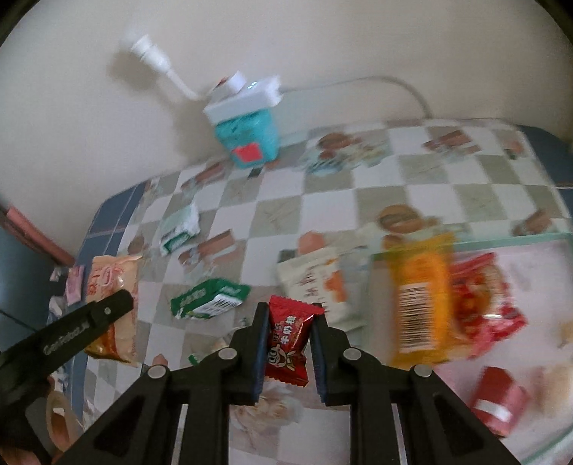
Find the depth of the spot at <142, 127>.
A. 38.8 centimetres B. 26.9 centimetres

A

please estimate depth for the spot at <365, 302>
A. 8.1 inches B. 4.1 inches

A

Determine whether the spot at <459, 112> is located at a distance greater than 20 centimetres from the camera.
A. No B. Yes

B

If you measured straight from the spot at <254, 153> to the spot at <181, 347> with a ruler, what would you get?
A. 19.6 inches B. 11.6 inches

B

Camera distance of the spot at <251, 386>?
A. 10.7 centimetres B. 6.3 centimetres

B

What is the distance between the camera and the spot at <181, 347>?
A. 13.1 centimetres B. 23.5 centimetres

B

